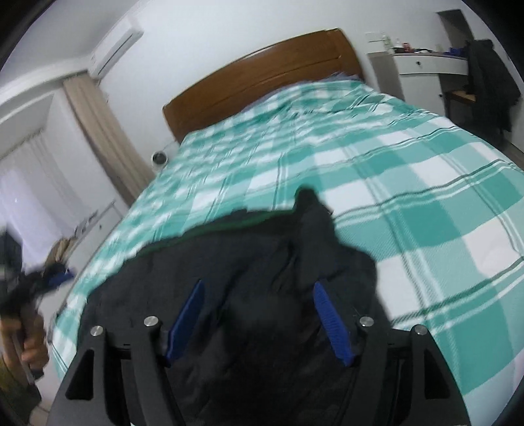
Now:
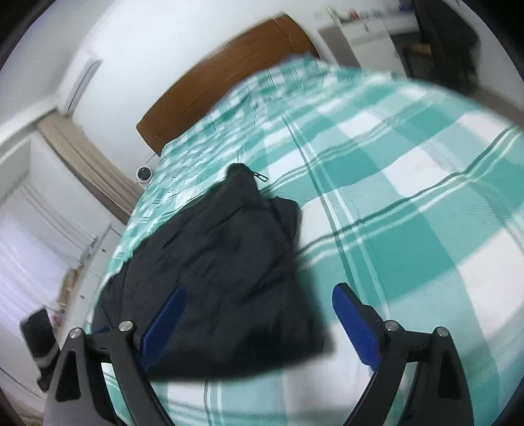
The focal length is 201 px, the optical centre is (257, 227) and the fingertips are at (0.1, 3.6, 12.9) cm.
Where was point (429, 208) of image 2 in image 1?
[505, 295]
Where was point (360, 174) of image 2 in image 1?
[444, 237]
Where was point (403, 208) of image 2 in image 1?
[486, 291]
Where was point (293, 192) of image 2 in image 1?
[366, 240]
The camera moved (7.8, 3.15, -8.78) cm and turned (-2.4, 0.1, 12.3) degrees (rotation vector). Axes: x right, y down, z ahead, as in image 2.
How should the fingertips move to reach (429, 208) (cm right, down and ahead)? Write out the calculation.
Same point in image 1: (505, 295)
Lens distortion: too large to triangulate
Depth by eye ≈ 15.7 cm
Right of the camera ≈ 18.5 cm
Down from the camera ≈ -2.0 cm
From the fingertips = (right, down, depth) − fingertips = (18.5, -2.0, 15.7) − (0.1, 3.6, 12.9) = (18.4, -5.6, 2.8) cm
If I closed now, would that point be between the fingertips? no
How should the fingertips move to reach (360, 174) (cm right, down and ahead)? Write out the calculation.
Same point in image 1: (444, 237)
Lens distortion: too large to triangulate
Depth by eye ≈ 25.0 cm
Right of the camera ≈ 14.4 cm
Down from the camera ≈ -7.4 cm
From the fingertips = (right, down, depth) − fingertips = (14.4, -7.4, 25.0) − (0.1, 3.6, 12.9) = (14.3, -11.0, 12.1) cm
If I closed now, would that point be between the fingertips? no
